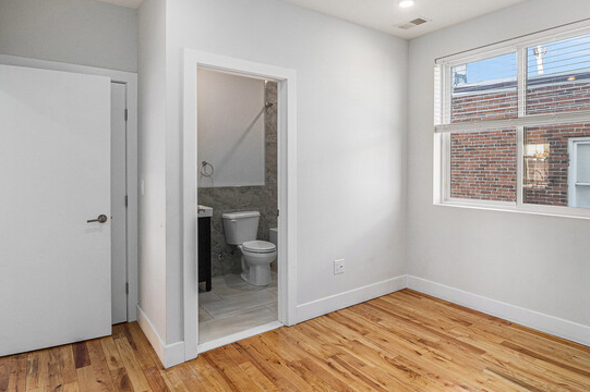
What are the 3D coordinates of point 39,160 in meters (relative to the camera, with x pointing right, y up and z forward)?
(-1.84, 0.26, 2.67)

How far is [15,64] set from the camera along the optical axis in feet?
8.89

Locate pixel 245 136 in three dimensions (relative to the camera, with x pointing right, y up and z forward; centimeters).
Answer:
(-63, 76, 474)

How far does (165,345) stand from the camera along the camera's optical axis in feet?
8.20

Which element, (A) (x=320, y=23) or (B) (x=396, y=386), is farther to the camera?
(A) (x=320, y=23)

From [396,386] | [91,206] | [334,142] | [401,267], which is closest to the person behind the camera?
[396,386]

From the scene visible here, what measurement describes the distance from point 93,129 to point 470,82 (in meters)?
3.37

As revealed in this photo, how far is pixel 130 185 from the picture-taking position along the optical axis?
10.4 feet

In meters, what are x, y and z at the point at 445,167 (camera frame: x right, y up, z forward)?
(1.54, 0.30, 3.84)

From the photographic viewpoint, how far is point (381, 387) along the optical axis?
2283 mm

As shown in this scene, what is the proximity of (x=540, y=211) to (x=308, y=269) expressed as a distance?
1.99 meters

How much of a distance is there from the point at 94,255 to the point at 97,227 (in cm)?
22

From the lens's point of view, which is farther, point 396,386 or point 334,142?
point 334,142

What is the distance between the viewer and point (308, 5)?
3093 mm

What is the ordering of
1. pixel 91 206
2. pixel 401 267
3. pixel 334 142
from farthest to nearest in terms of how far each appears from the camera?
pixel 401 267 > pixel 334 142 > pixel 91 206

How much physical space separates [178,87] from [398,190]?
250 centimetres

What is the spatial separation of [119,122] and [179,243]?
1298 mm

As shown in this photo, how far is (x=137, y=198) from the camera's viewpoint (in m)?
3.20

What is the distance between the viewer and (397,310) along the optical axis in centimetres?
347

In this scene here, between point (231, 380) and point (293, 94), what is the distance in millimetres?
2157

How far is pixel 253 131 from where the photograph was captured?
189 inches

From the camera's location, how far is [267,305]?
3.58 m
